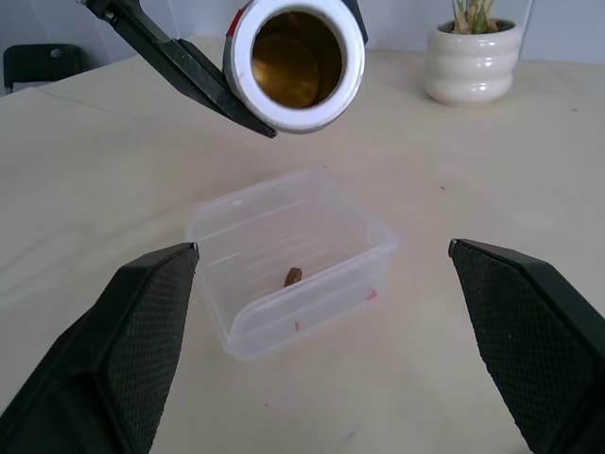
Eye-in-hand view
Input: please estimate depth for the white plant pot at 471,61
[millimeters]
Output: 396 millimeters
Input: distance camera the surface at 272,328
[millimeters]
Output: 188 millimeters
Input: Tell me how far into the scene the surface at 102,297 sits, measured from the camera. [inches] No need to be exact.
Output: 3 inches
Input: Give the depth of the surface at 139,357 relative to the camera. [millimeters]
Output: 65 millimeters
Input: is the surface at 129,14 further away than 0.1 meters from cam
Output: yep
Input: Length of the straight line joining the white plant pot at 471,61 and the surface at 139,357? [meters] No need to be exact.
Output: 0.44 meters
